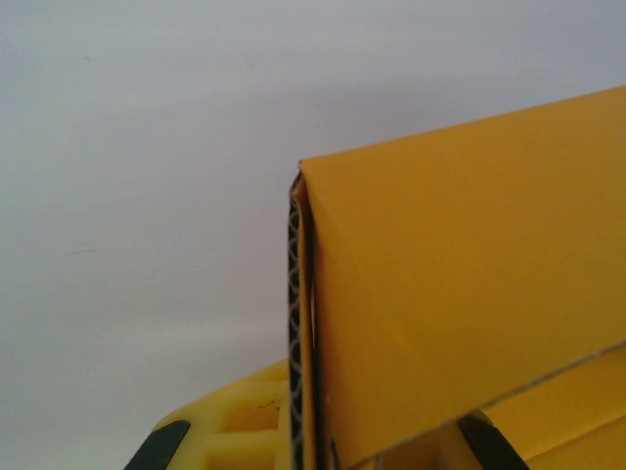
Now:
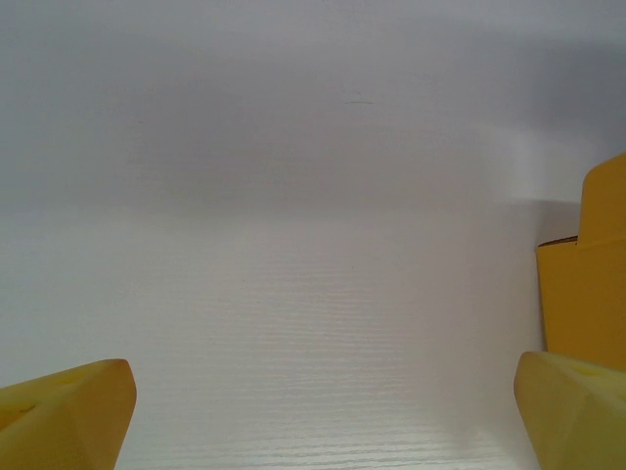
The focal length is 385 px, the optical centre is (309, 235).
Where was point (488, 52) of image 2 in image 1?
[218, 177]
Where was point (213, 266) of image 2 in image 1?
out of view
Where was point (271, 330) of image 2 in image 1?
out of view
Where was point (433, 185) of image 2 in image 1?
[148, 312]
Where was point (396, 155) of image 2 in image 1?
[109, 288]
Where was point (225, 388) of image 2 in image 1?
out of view
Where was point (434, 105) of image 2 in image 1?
[156, 233]
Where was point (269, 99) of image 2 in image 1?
out of view
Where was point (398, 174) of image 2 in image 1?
[109, 307]
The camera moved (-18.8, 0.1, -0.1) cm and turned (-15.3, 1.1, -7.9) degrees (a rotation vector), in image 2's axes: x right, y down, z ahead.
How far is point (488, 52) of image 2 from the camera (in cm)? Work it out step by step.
In image 1: (218, 177)
Lens distortion: small
With the camera's turn undone = (218, 177) rotated by (15.3, -1.1, 7.9) degrees = (219, 50)
Disparity in x = 219 - 488 = -269 px
Pixels from centre = 219 - 309 = -90 px
Depth = (focal length * move right - pixels from centre * move ahead) / disparity = (385 * (-18.8) - (-90) * (-0.1)) / (-269) = (-7238 - 9) / (-269) = -7247 / (-269) = 26.9 cm
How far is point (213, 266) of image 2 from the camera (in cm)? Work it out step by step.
In image 1: out of view, so can't triangulate
Depth ≈ 21.4 cm
